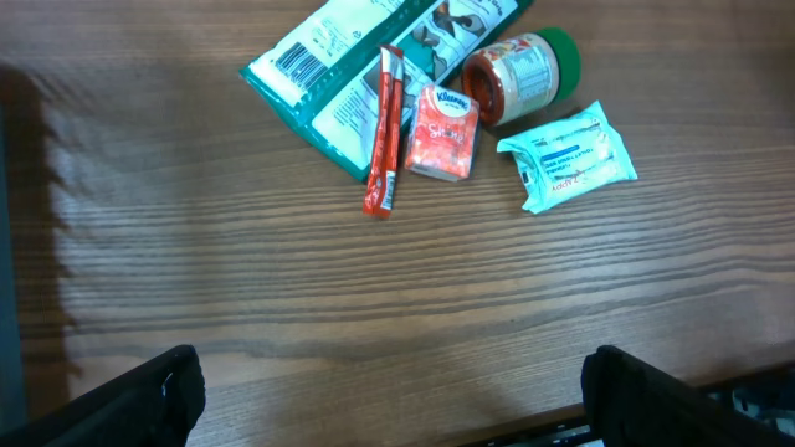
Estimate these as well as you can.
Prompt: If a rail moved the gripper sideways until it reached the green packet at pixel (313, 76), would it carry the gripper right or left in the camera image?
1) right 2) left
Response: 2

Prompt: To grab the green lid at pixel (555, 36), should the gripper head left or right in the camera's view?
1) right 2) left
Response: 1

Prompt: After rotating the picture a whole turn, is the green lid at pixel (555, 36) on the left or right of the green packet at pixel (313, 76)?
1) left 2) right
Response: 2

